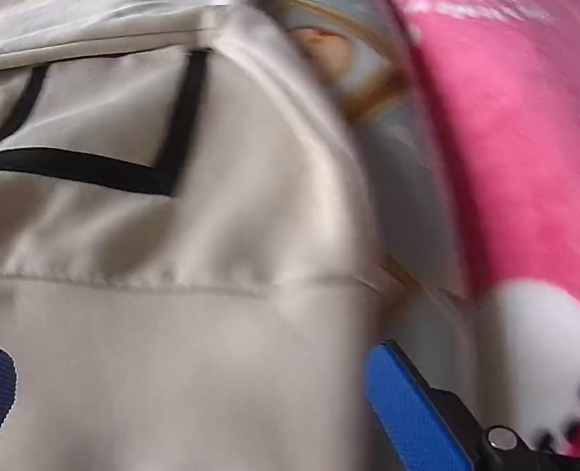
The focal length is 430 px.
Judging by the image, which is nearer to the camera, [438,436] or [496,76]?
[438,436]

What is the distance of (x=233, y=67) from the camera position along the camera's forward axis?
0.772 ft

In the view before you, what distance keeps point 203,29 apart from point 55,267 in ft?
0.60

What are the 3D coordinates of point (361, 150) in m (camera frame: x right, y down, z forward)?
(0.037, -0.041, 0.211)

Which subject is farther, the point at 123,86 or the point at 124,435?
the point at 123,86

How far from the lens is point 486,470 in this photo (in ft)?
0.23

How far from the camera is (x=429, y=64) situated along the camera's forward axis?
27.8 centimetres

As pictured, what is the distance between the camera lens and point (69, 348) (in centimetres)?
12.7

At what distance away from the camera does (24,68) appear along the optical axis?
0.24 metres

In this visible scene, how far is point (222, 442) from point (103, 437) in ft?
0.12

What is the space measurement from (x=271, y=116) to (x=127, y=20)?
129mm

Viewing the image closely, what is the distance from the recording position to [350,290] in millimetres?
154

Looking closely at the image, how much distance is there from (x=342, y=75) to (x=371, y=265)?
0.426 feet

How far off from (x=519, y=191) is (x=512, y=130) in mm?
40

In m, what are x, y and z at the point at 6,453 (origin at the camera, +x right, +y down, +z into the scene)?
(-0.092, 0.077, 0.110)

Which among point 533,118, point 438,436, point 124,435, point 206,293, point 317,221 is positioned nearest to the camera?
point 438,436

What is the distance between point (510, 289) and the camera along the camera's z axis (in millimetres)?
183

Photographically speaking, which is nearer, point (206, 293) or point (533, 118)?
point (206, 293)

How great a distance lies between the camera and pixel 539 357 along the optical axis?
16.0 cm

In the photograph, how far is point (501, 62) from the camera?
9.54 inches

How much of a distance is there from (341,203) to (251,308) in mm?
56

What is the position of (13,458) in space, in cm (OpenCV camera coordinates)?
(-8.9, 7.8, 11.0)

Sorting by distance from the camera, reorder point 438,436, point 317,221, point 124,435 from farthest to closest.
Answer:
point 317,221 → point 124,435 → point 438,436
